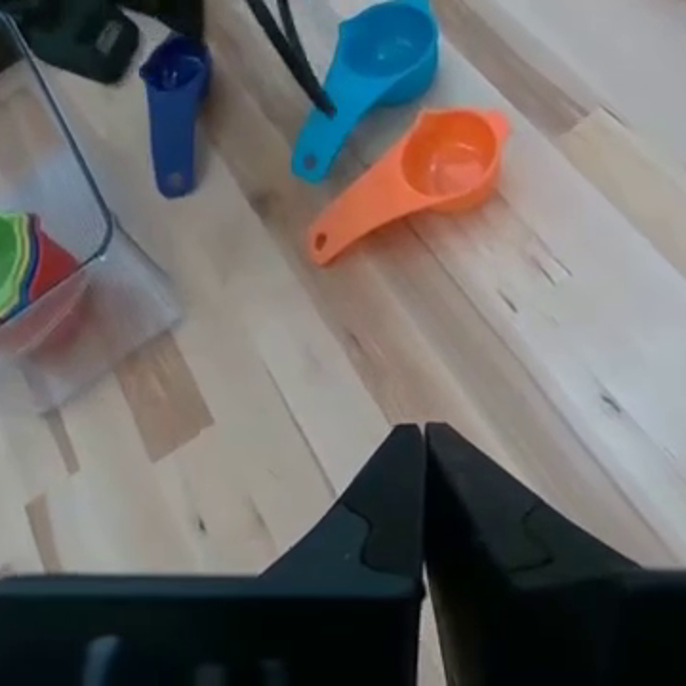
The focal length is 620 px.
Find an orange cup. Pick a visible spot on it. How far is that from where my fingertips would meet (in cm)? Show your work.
Where the fingertips would meet: pixel (417, 449), depth ≈ 10.9 cm
Orange cup: pixel (435, 174), depth ≈ 37.5 cm
Forward = object depth − fingertip depth = 37.5 − 10.9 = 26.6 cm
Right of the fingertips ≈ 3.7 cm
Down from the fingertips ≈ -12.2 cm
Straight-line distance = √(forward² + right² + down²) = √(26.6² + 3.7² + (-12.2)²) = 29.5 cm
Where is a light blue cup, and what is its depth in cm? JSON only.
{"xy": [383, 65], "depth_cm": 41.0}
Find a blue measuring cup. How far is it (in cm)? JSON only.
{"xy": [176, 69], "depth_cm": 43.5}
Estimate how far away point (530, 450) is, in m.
0.319
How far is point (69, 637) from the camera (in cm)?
3.4
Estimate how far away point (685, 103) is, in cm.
36.1
